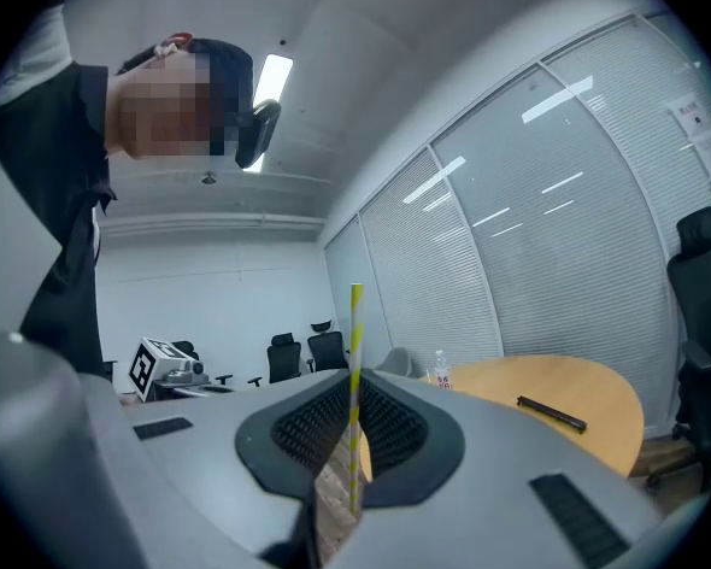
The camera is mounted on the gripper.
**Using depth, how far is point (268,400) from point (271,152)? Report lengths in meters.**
3.13 m

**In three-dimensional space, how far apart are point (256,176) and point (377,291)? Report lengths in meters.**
2.40 m

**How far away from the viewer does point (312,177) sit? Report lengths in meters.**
2.26 m

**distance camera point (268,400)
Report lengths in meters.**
0.07 m

